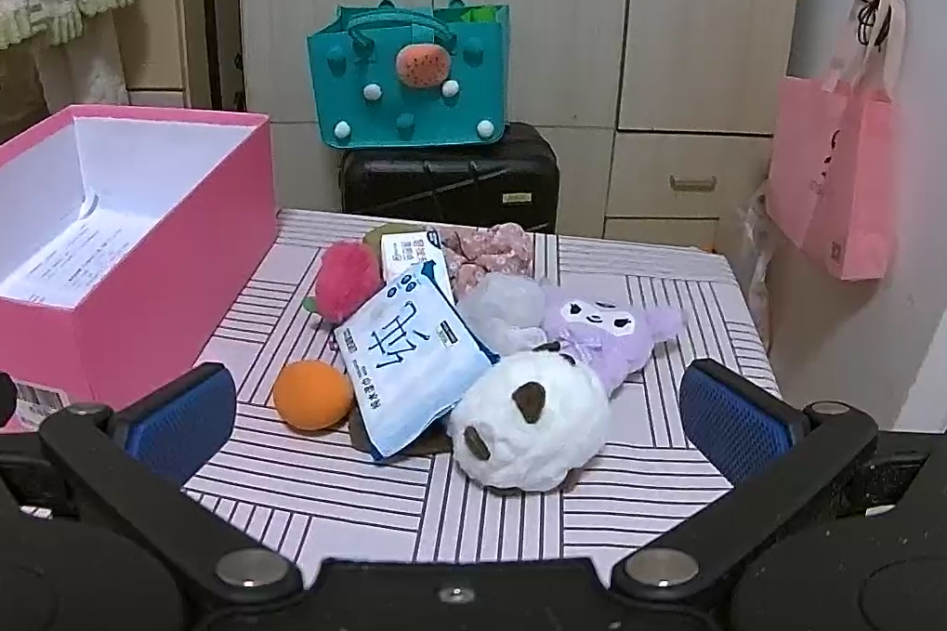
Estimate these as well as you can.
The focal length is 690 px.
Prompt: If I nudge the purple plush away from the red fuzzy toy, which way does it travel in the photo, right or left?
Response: Right

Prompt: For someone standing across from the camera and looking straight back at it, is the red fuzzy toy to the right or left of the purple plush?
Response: Right

